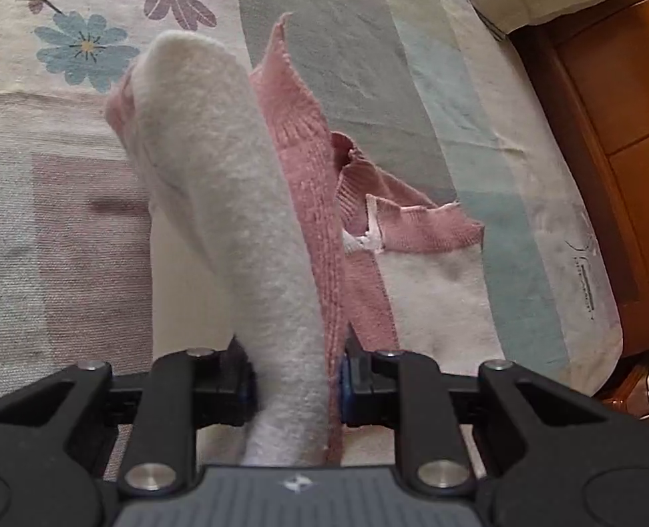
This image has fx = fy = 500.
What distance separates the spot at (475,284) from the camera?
It's 443 millimeters away.
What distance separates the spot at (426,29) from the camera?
It's 624 millimeters away.
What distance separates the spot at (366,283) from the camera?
It's 348 millimeters away.
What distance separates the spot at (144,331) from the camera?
It's 247 millimeters away.
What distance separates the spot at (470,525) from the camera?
It's 56 millimeters away.
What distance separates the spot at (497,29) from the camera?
It's 833 millimeters away.
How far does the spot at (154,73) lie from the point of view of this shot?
It's about 100 millimeters away.
